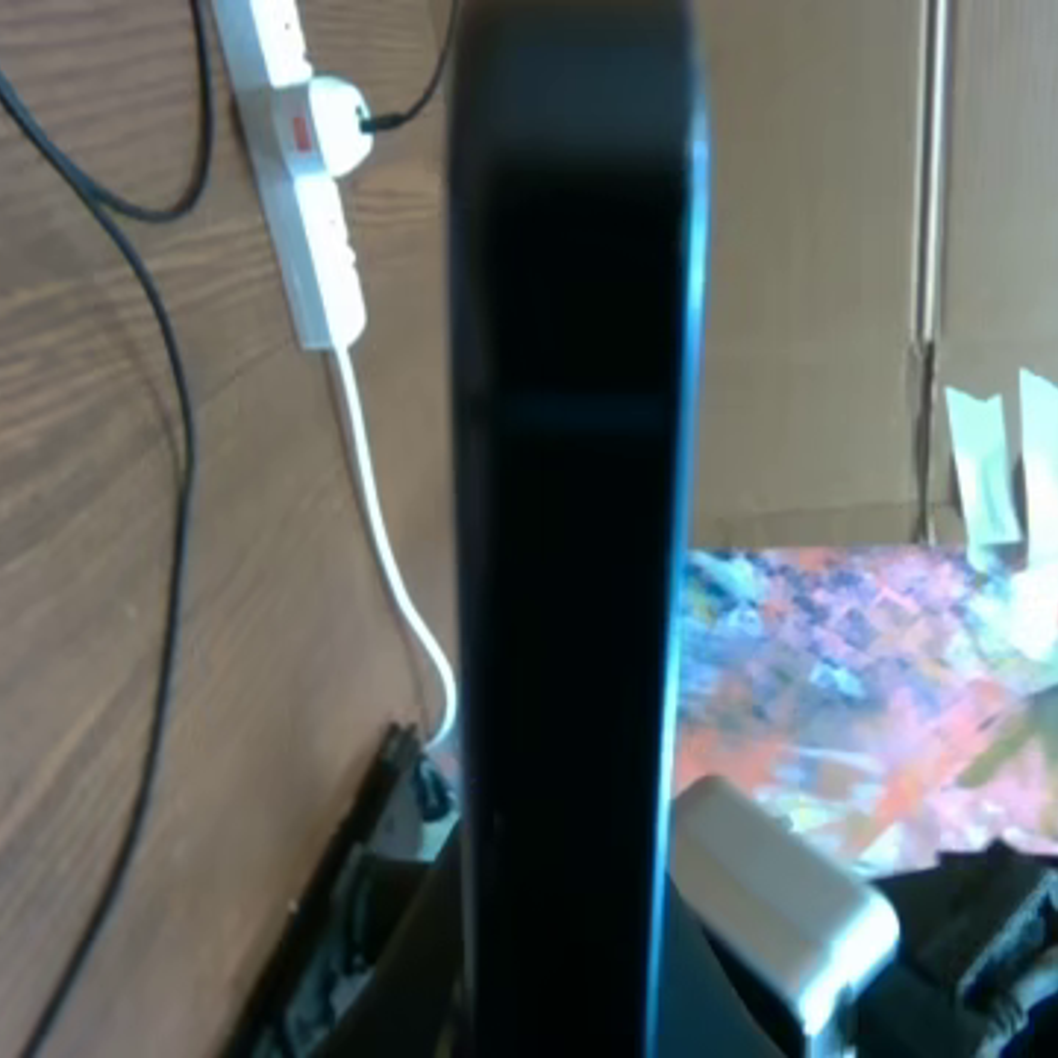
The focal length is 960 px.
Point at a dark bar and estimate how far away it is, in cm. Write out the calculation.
Location: (571, 442)
Endpoints: (456, 529), (686, 529)
Span in the image = 686 - 456 = 230 px
Real span ~ 1.3 cm
Distance = focal length * real span / span in the image = 960 * 1.3 / 230 = 5.4 cm
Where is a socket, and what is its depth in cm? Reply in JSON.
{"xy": [298, 148], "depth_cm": 51.4}
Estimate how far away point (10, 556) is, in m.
0.354
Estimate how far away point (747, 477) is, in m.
1.005
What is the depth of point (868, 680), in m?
1.112
